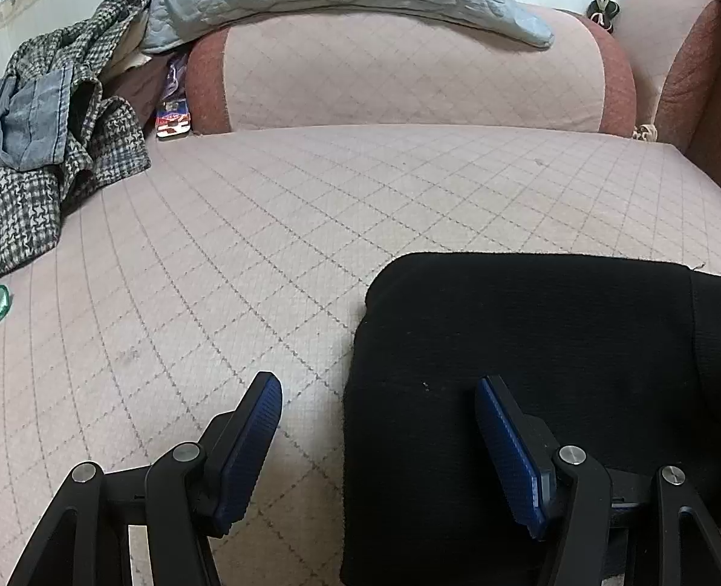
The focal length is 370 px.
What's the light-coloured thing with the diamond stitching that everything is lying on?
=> a sofa seat
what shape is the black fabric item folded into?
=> It's roughly a rectangle with rounded corners.
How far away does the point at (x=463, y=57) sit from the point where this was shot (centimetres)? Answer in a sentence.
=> It's roughly 46.2 centimeters from the lens.
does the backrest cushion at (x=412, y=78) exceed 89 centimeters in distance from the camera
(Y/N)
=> N
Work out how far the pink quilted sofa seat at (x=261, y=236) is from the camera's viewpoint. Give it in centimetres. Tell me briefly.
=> Depth: 28.7 centimeters.
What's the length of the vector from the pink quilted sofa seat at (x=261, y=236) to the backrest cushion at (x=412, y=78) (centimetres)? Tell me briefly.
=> About 37.2 centimeters apart.
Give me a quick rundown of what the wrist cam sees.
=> The gripper is open over a pale pinkish sofa with a diamond stitch pattern, and a folded black cloth item lies at the lower right. A black-and-white woven garment with a denim-like patch is at the left edge. At the back there's a cushion with reddish-brown ends and a light blue-grey fabric item on top of it.
